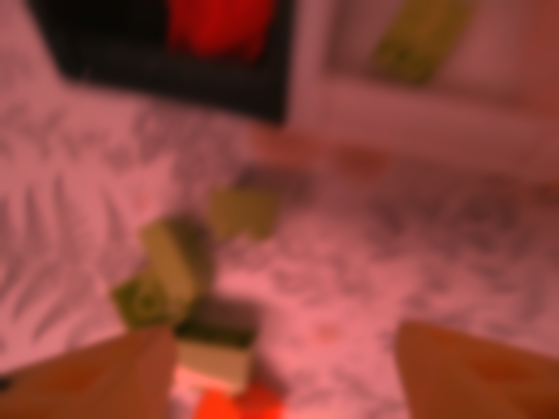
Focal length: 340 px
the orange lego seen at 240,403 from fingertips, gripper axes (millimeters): left by 21; down by 85; forward by 40
